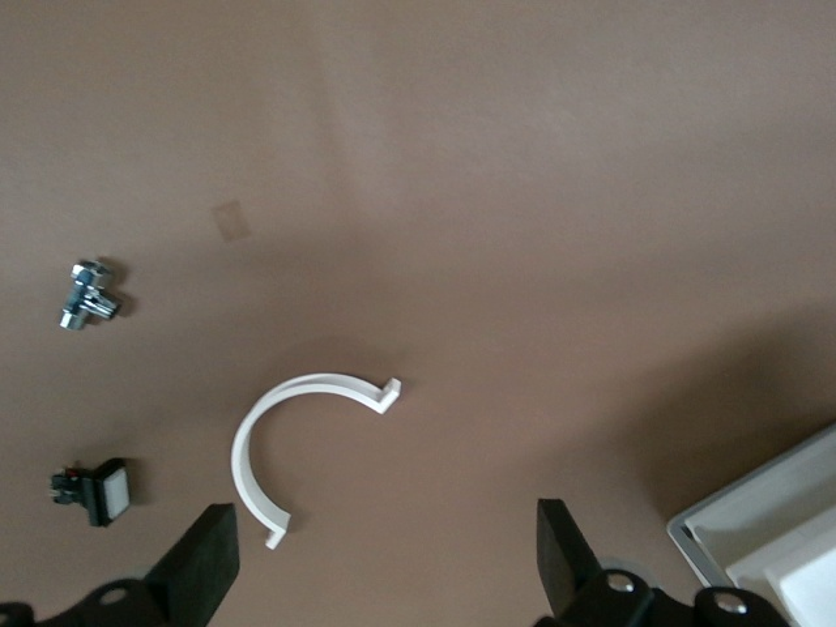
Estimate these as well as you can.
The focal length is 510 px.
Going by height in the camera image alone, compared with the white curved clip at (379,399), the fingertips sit lower.
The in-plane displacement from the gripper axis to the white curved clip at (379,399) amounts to 2.7 centimetres left and 3.0 centimetres down.
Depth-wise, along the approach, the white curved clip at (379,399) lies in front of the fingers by 26.9 centimetres.
